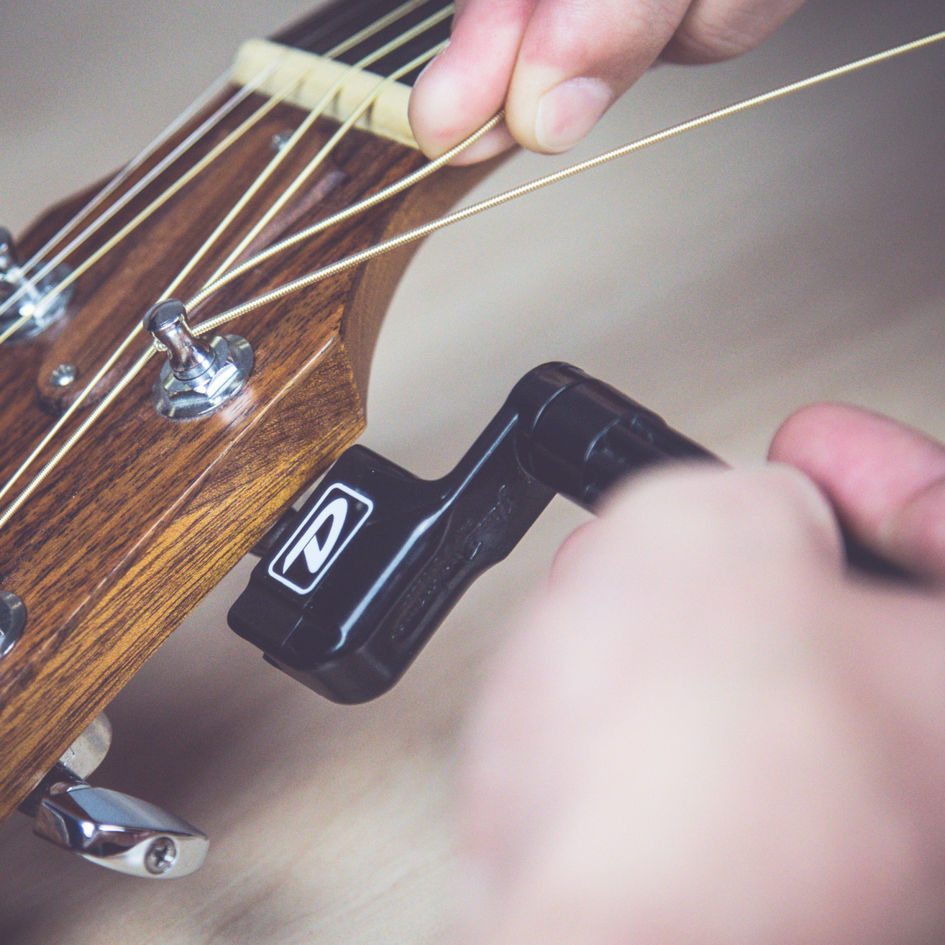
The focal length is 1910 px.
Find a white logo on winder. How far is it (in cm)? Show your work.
Position in the image: (319, 538)
Endpoints: (284, 583), (358, 490)
Apparent span = √((358 − 284)² + (583 − 490)²) = 119 px
Actual span ≈ 1.5 cm
Distance from the camera = focal length × actual span ÷ apparent span = 1910 × 1.5 ÷ 119 = 24.1 cm
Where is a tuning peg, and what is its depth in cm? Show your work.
Position in the image: (111, 818)
Endpoints: (49, 775), (191, 872)
Apparent span = √((191 − 49)² + (872 − 775)²) = 172 px
Actual span ≈ 2.2 cm
Distance from the camera = focal length × actual span ÷ apparent span = 1910 × 2.2 ÷ 172 = 24.4 cm
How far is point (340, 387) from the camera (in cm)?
25.3
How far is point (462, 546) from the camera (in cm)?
24.7
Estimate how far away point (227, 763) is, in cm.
27.8
